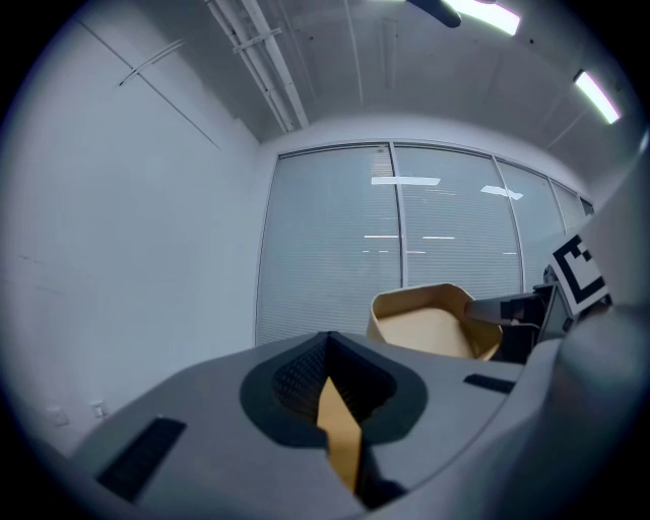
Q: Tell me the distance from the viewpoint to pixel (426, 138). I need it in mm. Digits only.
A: 990
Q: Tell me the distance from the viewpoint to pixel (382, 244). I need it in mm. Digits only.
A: 963
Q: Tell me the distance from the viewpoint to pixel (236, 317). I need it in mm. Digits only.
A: 1023
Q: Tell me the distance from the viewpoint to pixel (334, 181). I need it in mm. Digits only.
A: 1096
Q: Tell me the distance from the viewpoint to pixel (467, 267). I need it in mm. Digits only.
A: 821
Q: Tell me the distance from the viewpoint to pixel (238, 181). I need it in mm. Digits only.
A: 1082
